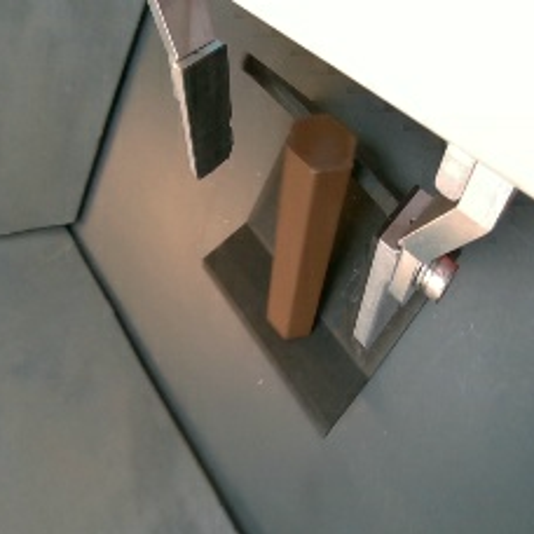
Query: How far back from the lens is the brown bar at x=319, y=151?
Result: ~15.6 cm.
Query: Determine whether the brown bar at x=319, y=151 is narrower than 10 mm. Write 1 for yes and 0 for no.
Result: 0
